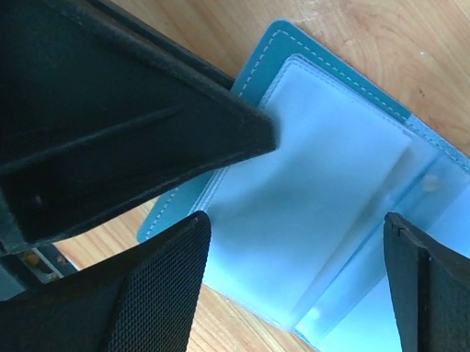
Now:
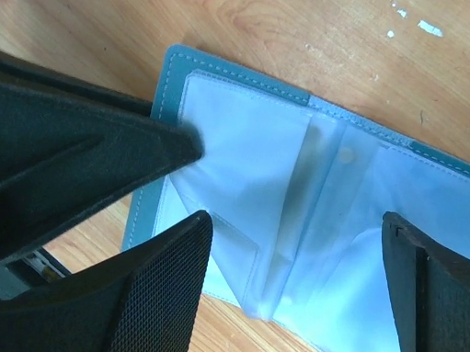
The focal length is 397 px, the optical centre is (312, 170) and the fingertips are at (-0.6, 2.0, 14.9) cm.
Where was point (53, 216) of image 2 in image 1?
[106, 191]
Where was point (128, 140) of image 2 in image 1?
[209, 116]
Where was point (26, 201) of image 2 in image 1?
[84, 169]
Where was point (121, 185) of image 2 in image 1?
[188, 167]
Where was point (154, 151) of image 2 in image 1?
[232, 133]
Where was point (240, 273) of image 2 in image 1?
[277, 280]
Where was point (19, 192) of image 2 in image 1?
[80, 157]
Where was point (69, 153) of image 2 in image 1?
[146, 119]
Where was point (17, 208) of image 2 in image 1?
[73, 176]
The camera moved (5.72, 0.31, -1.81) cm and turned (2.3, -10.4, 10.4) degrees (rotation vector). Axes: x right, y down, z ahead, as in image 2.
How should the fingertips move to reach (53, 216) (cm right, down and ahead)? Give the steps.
In image 1: (106, 191)
Lens distortion: small
Without the rotation = (106, 191) rotated by (-2.3, 10.4, -10.4) degrees = (197, 233)
Shift in x = 197 − 53 = 144 px
Pixels from centre = 197 − 312 = -115 px
Depth = (focal length × move right − pixels from centre × move ahead) ÷ shift = (397 × 5.72 − (-115) × (-1.81)) ÷ 144 = (2270.84 − 208.15) ÷ 144 = 2062.69 ÷ 144 = 14.3 cm
Right of the camera = (x − centre x) × depth ÷ focal length = (53 − 312) × 14.3 ÷ 397 = -9.3 cm
Down from the camera = (y − centre y) × depth ÷ focal length = (216 − 170) × 14.3 ÷ 397 = 1.7 cm
Offset = (right, down, depth) − fingertips = (-9.3, 1.7, 14.3) − (-0.6, 2.0, 14.9) = (-8.7, -0.3, -0.6) cm
Between the fingers? no
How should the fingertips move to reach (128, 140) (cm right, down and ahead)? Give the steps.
In image 1: (209, 116)
Lens distortion: small
Without the rotation = (209, 116) rotated by (-2.3, 10.4, -10.4) degrees = (277, 146)
Shift in x = 277 − 128 = 149 px
Pixels from centre = 277 − 312 = -35 px
Depth = (focal length × move right − pixels from centre × move ahead) ÷ shift = (397 × 5.72 − (-35) × (-1.81)) ÷ 149 = (2270.84 − 63.35) ÷ 149 = 2207.49 ÷ 149 = 14.8 cm
Right of the camera = (x − centre x) × depth ÷ focal length = (128 − 312) × 14.8 ÷ 397 = -6.9 cm
Down from the camera = (y − centre y) × depth ÷ focal length = (140 − 170) × 14.8 ÷ 397 = -1.1 cm
Offset = (right, down, depth) − fingertips = (-6.9, -1.1, 14.8) − (-0.6, 2.0, 14.9) = (-6.3, -3.1, -0.1) cm
Between the fingers? no
